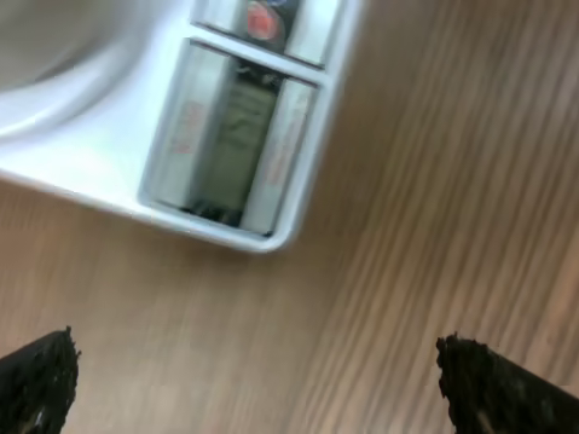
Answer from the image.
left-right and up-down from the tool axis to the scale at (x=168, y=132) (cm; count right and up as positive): (-3.8, 3.4)
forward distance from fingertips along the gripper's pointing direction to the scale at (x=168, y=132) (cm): 8.2
